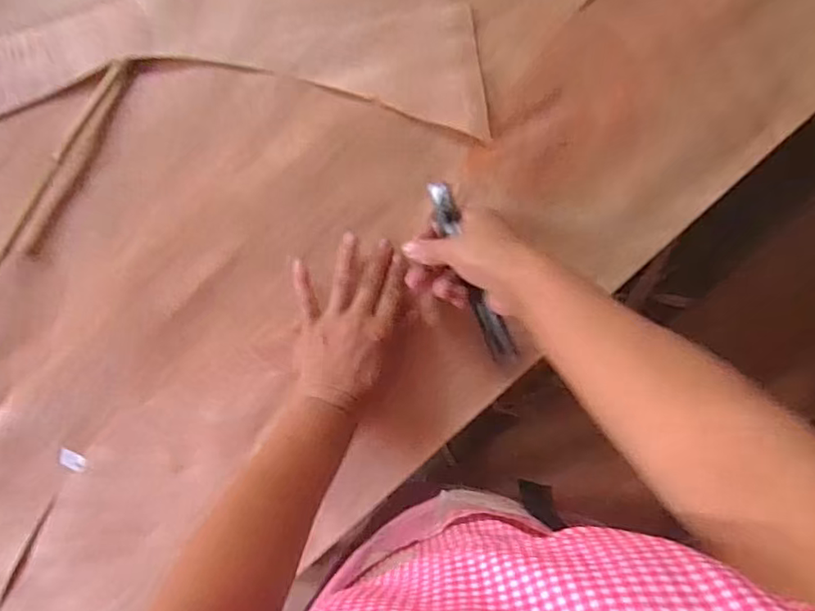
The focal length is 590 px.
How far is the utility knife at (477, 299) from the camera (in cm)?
48.0
